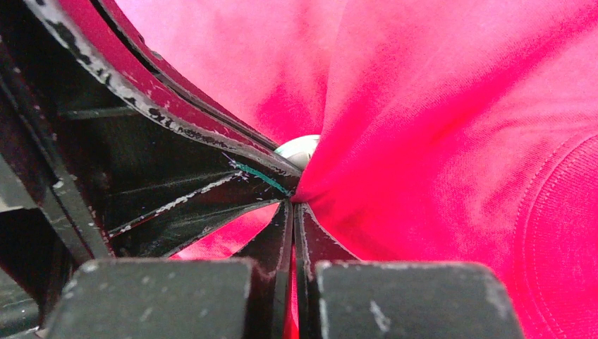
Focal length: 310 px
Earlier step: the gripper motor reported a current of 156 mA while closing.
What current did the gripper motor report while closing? 156 mA
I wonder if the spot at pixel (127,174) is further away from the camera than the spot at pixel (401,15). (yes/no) No
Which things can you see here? Red stitched cloth, scuffed black gripper parts, a small whitish rounded thing
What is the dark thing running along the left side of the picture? It is a worn black part, probably of the gripper, with scuffed and chipped edges.
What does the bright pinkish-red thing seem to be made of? It seems to be made of soft fabric.
